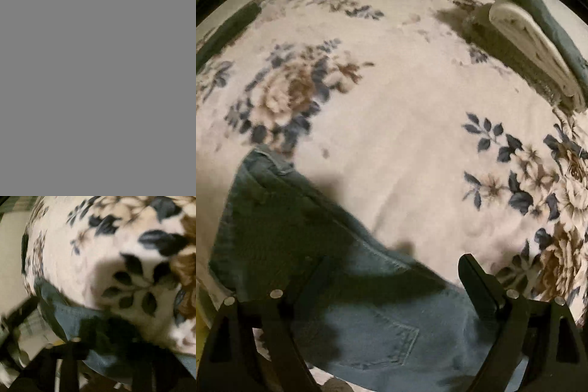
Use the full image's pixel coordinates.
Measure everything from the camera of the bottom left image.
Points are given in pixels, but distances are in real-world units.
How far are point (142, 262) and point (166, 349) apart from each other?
0.12 meters

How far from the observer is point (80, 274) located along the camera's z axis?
170mm

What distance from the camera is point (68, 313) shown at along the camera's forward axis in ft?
0.61

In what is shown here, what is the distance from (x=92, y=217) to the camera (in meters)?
0.13

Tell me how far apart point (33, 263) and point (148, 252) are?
1.611 ft

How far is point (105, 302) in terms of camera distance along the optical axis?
5.75 inches

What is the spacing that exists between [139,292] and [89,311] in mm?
92

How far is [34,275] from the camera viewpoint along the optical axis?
38.3cm

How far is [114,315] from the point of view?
0.14 metres

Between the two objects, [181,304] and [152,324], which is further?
[152,324]

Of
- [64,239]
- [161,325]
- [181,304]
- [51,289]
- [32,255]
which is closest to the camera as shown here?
[181,304]

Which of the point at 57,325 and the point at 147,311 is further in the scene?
the point at 57,325

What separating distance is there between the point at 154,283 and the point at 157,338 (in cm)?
7.5

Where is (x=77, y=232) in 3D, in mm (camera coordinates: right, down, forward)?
(-43, -122, 157)

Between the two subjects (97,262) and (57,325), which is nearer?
(97,262)

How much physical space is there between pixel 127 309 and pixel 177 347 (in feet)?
0.32

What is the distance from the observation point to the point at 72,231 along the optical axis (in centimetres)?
16.5

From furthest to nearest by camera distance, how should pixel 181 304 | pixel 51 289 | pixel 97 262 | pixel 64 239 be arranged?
1. pixel 51 289
2. pixel 64 239
3. pixel 97 262
4. pixel 181 304

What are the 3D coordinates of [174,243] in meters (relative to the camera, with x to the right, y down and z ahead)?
(0.083, -0.058, 0.067)

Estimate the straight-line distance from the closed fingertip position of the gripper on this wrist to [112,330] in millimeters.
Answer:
24

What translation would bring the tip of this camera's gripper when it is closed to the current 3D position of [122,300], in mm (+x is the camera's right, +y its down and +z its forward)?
(23, -34, 0)

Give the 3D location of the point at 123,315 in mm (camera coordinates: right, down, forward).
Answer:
(36, 30, 131)

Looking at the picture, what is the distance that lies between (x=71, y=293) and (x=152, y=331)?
0.17m

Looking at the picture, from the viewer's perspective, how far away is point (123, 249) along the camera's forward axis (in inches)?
4.31

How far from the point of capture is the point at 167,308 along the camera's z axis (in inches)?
3.48

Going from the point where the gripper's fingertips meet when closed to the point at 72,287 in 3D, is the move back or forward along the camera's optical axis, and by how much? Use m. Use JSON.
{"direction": "forward", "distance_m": 0.066}

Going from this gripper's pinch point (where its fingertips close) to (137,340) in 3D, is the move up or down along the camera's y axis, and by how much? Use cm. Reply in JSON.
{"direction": "down", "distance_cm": 2.7}
